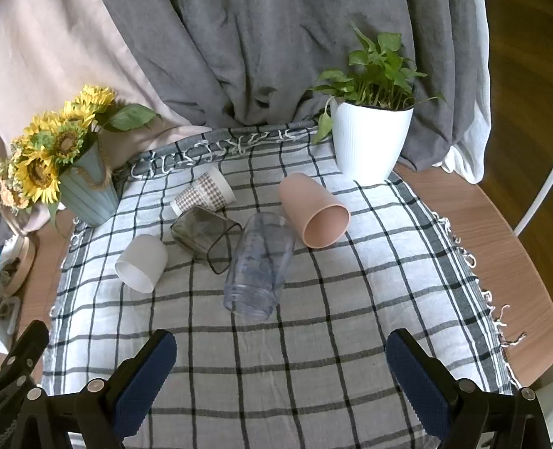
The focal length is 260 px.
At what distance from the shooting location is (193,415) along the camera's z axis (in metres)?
0.222

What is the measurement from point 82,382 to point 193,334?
209mm

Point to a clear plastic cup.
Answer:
(259, 260)

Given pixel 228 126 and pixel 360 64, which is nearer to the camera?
pixel 360 64

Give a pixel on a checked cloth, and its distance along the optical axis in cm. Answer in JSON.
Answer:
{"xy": [298, 388], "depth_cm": 23.8}

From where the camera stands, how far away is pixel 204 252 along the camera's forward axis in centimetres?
31.4

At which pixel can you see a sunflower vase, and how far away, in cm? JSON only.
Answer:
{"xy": [88, 188], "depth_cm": 39.5}

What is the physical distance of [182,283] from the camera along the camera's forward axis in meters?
0.346

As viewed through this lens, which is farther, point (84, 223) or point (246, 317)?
point (84, 223)

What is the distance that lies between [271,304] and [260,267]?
4.4 cm

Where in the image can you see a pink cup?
[313,216]

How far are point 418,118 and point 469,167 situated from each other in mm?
166

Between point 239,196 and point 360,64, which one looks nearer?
point 360,64

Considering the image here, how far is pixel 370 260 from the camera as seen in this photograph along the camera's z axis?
34.1 centimetres

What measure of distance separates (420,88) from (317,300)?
1.417ft

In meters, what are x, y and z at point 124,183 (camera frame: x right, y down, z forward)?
(-0.363, -0.109, 0.534)

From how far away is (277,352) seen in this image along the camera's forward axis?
0.886ft

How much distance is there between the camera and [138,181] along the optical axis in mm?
544

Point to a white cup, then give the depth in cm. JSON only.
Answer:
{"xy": [142, 263], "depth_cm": 30.5}

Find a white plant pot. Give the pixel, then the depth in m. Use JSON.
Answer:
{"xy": [371, 142], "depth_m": 0.380}

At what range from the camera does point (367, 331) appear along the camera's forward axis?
27.4cm

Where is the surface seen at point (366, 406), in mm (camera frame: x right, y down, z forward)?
(98, 195, 213)

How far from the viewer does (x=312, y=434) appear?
0.200 m
